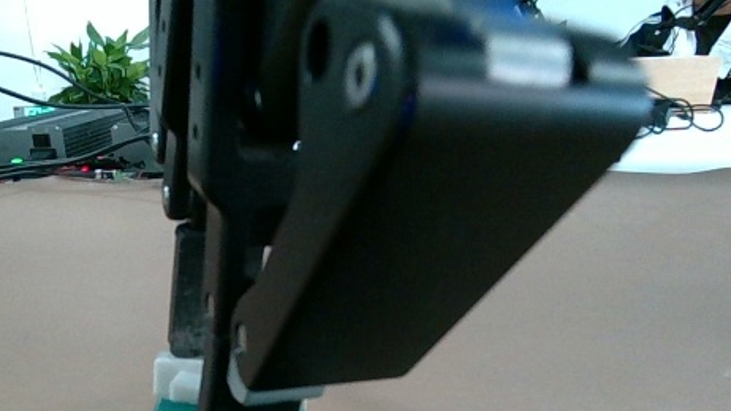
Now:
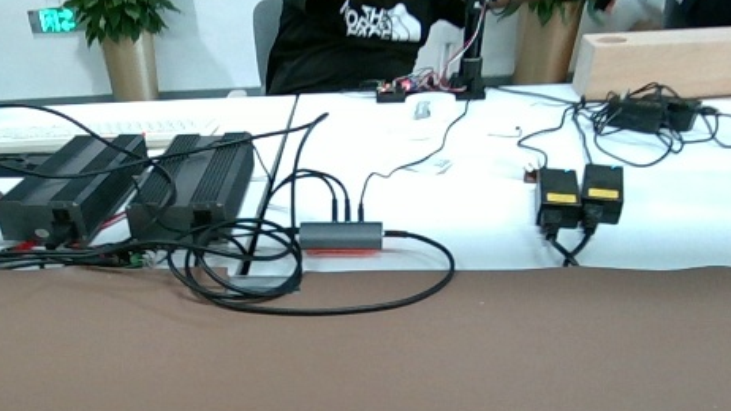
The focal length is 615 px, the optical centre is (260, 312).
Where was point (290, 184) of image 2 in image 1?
hidden
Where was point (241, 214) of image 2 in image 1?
hidden
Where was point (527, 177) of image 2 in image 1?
hidden
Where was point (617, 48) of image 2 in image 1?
hidden
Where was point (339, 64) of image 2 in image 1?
hidden
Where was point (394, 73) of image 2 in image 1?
hidden
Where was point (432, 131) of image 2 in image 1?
hidden
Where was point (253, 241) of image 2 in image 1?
hidden
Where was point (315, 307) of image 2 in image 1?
hidden
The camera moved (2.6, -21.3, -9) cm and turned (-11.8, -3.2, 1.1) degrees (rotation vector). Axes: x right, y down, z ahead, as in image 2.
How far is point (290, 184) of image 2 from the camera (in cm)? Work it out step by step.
Same point in image 1: hidden, so can't triangulate
Depth by eye: about 86.3 cm
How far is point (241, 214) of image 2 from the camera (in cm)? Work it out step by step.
Same point in image 1: hidden, so can't triangulate
Depth by eye: about 79.6 cm
